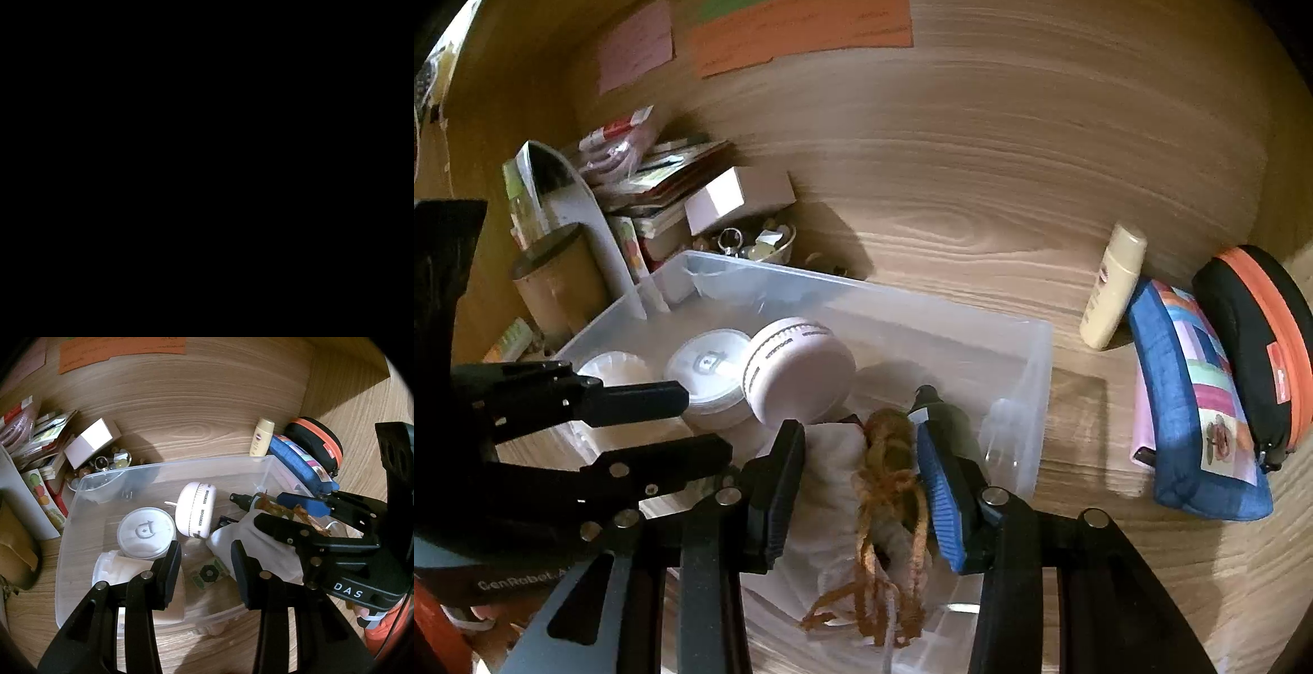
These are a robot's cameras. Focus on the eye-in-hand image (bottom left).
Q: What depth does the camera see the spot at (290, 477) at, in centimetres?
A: It's 18.2 cm away.
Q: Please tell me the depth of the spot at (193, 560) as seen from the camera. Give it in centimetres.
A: Approximately 16.9 cm.
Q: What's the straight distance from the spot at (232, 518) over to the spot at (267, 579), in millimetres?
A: Close to 149 mm.
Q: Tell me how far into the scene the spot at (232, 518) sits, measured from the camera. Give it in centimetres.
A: It's 21.8 cm away.
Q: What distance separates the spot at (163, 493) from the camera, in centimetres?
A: It's 19.8 cm away.
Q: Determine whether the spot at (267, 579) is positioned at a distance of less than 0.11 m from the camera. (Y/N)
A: Y
